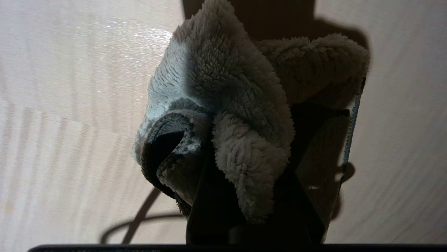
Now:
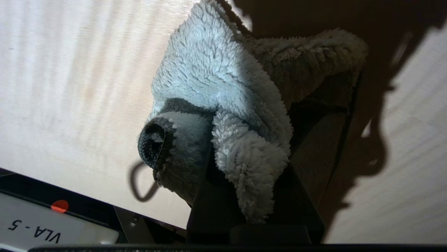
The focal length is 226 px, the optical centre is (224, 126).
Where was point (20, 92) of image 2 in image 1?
out of view
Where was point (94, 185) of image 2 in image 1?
out of view
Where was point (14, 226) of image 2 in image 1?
out of view
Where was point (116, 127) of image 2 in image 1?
[31, 235]
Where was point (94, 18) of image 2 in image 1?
out of view
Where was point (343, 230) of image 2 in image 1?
out of view
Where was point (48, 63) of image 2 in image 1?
out of view
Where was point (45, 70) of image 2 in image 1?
out of view
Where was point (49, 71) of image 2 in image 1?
out of view
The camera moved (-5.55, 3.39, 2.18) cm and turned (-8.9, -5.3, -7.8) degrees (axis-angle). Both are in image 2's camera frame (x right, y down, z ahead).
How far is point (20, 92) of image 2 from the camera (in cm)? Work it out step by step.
Same point in image 1: out of view, so can't triangulate
Estimated depth ≈ 15.5 cm
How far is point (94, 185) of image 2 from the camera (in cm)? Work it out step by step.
Same point in image 1: out of view, so can't triangulate
Estimated depth ≈ 20.6 cm
